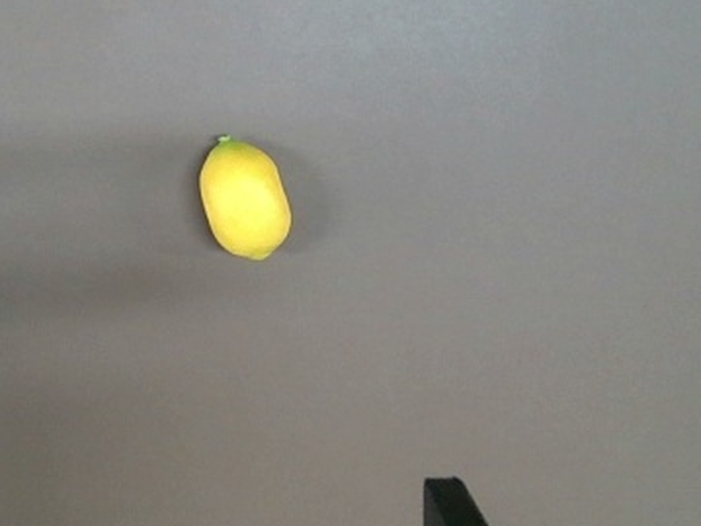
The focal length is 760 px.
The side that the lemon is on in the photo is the left.
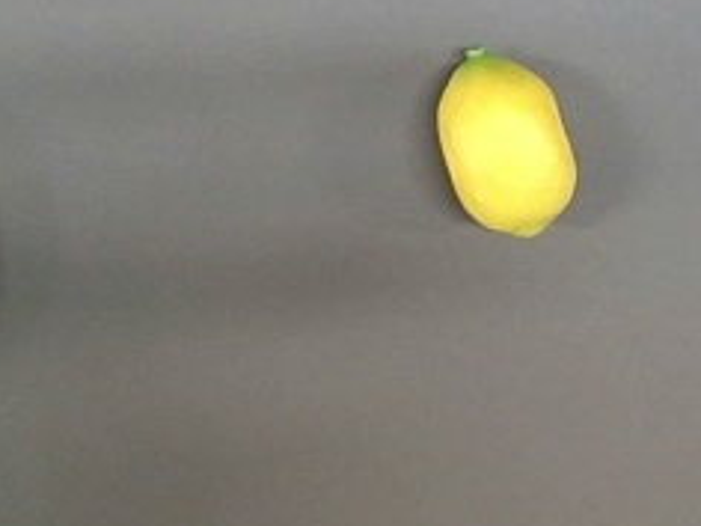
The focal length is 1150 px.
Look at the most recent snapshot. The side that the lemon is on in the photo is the right.
